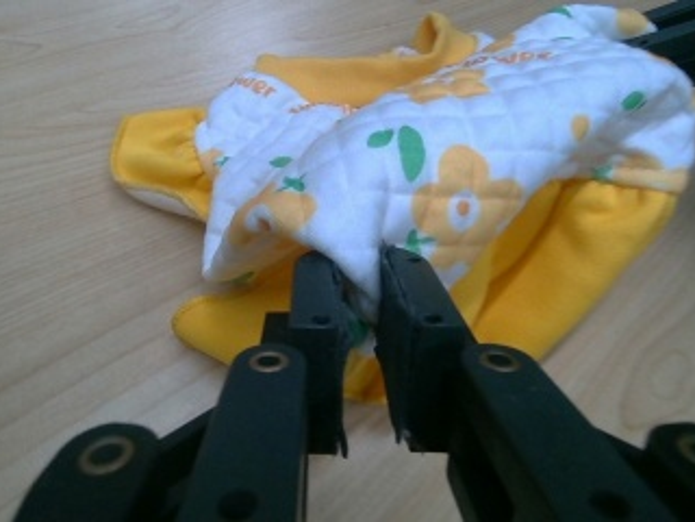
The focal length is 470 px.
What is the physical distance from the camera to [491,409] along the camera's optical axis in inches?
2.44

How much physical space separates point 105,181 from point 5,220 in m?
0.039

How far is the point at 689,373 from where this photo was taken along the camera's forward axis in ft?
0.625

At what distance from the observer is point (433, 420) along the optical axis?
7.9cm

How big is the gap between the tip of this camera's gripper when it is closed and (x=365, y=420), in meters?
0.062

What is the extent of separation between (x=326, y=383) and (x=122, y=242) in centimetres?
12.8

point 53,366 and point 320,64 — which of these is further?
point 320,64

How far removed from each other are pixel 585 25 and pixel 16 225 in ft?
0.720

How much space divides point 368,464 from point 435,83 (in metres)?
0.113

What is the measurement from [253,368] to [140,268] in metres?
0.117

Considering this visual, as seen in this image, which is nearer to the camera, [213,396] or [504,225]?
[504,225]

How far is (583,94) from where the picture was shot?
0.380 ft

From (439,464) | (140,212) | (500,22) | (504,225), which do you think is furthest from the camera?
(500,22)

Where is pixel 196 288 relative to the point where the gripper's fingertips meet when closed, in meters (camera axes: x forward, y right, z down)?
(0.053, -0.055, 0.002)

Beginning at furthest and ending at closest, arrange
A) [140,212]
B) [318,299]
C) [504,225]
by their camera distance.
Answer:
[140,212]
[504,225]
[318,299]

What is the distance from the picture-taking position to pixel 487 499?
67 millimetres

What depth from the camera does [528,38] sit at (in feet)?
0.538

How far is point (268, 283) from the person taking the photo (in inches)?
5.25

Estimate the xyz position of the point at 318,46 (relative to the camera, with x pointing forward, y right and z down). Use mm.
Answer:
(254, -16, -116)

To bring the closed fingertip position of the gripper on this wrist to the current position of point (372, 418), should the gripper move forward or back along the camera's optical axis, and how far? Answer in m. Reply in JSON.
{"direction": "forward", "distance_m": 0.042}

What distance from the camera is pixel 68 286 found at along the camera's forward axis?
15.8 cm

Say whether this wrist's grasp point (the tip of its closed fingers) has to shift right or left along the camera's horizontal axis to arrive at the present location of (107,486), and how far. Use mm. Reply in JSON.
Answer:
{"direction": "left", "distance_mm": 27}

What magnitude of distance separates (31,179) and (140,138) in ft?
0.150

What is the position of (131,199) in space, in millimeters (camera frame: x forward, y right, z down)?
(181, -86, -25)

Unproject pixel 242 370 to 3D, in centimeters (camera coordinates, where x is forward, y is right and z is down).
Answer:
(6.7, -1.5, 1.6)

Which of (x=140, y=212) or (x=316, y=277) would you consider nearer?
(x=316, y=277)

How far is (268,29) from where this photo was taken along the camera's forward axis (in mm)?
254
